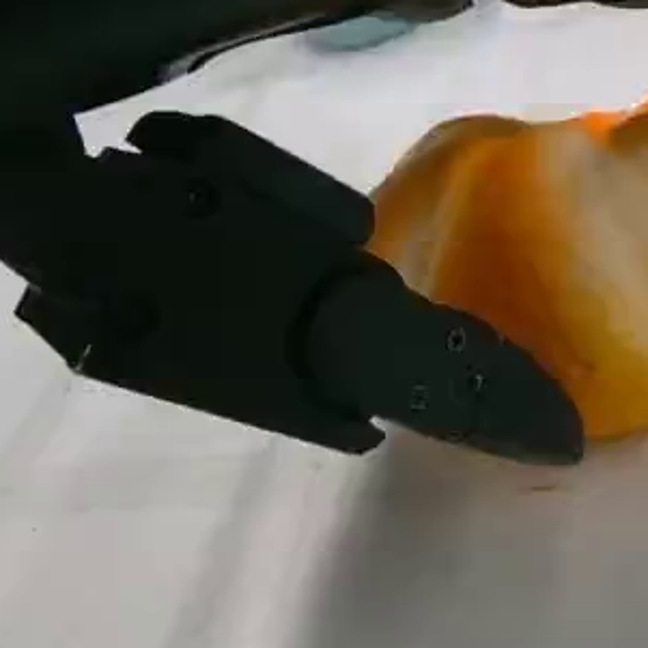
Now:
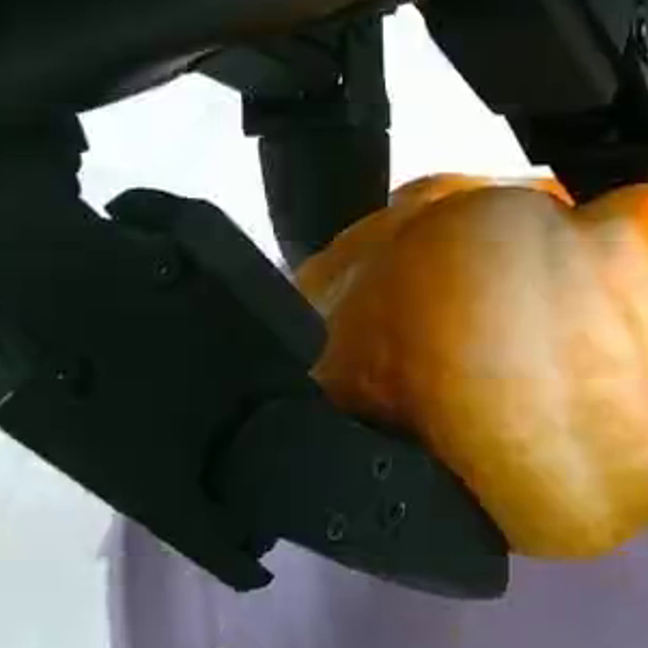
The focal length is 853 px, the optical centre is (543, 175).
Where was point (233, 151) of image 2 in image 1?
out of view
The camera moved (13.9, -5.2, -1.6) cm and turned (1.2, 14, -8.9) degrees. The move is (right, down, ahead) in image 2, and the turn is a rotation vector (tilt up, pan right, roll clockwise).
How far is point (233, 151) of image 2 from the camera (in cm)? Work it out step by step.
Match in image 1: out of view, so can't triangulate
Depth by eye: about 33.3 cm
